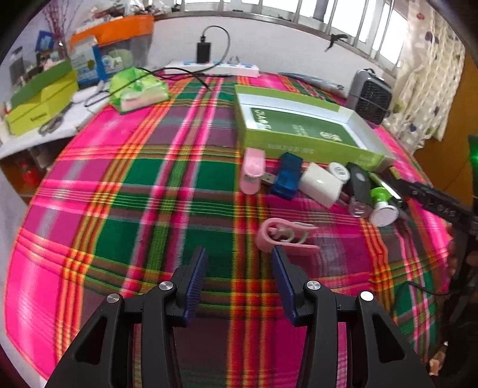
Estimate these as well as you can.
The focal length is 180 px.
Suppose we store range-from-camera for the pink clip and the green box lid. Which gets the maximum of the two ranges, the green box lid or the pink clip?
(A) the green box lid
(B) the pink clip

A

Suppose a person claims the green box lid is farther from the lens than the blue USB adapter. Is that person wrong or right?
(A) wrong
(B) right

B

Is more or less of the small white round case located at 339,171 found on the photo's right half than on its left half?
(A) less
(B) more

B

